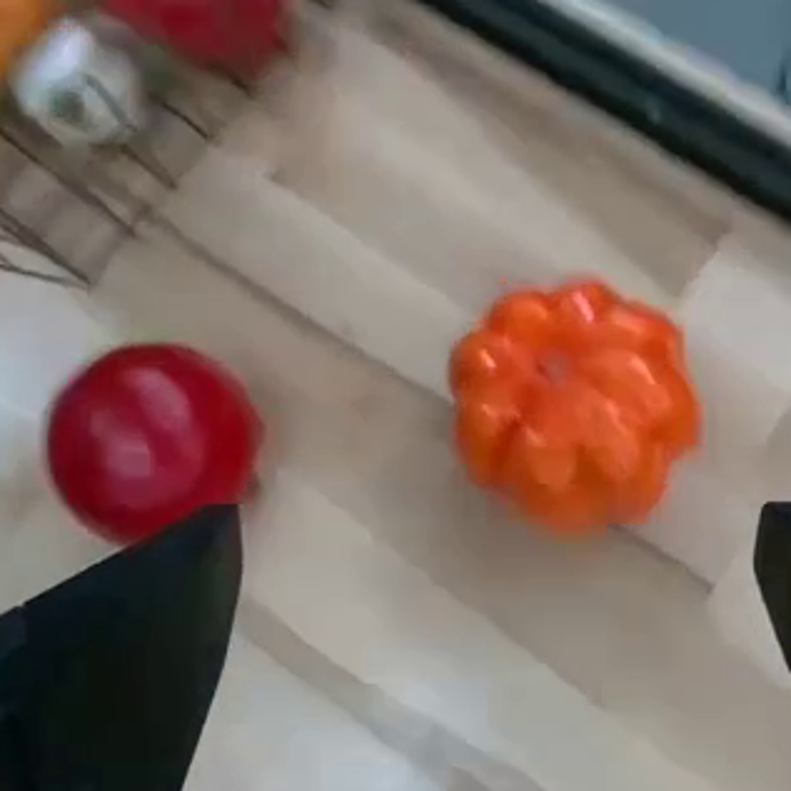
Scanning this image right to left, as in Arabic, would you reach the orange pumpkin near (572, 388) before or after the centre?
=> before
In the camera view, does sliding the orange pumpkin toward the red tomato near (155, 430) mean moving it left or right?
=> left
